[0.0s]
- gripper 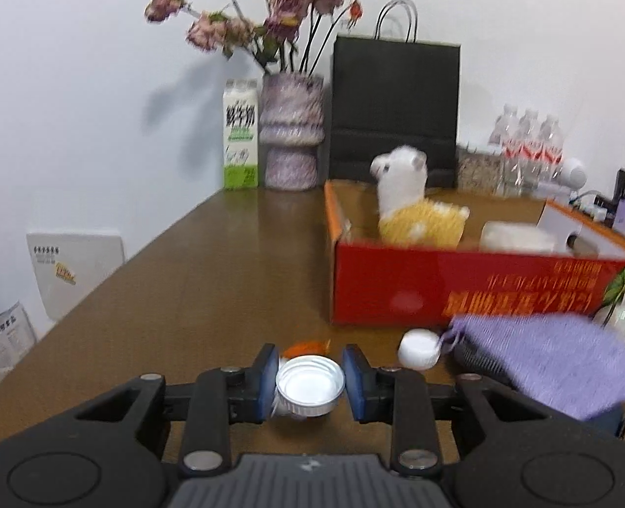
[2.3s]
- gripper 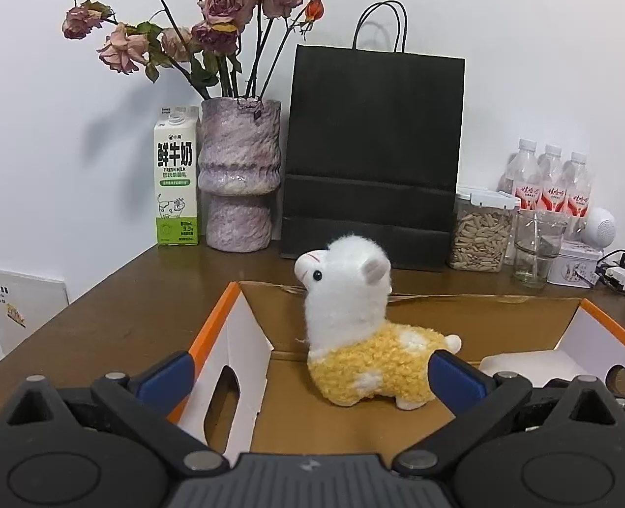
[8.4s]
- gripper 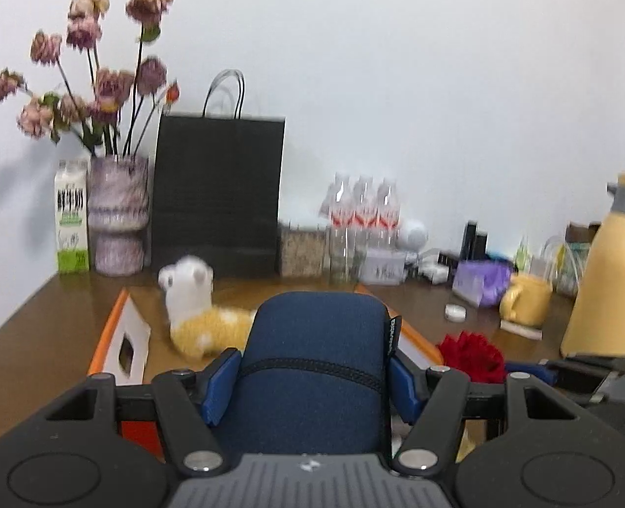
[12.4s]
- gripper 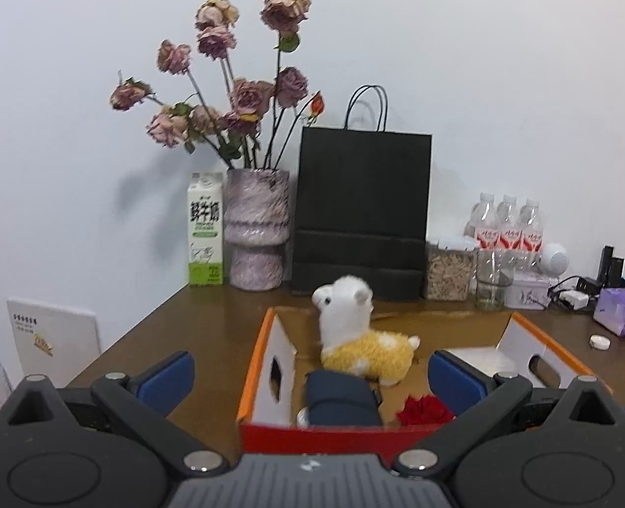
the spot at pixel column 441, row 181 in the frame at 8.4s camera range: 94 centimeters
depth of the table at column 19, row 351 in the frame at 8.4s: 36 centimeters
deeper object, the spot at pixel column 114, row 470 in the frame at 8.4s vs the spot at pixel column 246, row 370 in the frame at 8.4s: the spot at pixel column 246, row 370 in the frame at 8.4s
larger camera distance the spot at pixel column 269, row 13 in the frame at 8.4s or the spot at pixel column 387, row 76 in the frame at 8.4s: the spot at pixel column 387, row 76 in the frame at 8.4s
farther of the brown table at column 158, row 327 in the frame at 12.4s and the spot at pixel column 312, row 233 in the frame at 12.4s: the spot at pixel column 312, row 233 in the frame at 12.4s
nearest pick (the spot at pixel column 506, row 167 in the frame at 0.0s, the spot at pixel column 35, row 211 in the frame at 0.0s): the spot at pixel column 506, row 167 in the frame at 0.0s
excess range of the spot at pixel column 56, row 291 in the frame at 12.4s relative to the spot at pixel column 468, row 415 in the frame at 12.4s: 83 centimeters
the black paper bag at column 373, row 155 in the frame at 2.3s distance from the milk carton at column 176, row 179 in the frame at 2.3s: 32 centimeters
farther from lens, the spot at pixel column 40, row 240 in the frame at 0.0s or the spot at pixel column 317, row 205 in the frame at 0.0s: the spot at pixel column 40, row 240 in the frame at 0.0s
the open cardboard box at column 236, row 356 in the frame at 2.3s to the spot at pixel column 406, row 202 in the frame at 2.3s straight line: 38 centimeters
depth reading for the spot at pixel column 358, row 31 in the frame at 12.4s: 72 centimeters
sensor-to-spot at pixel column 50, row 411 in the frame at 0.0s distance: 17 centimeters
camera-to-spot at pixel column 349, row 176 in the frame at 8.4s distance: 83 centimeters
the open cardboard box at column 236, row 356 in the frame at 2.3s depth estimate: 24 centimeters
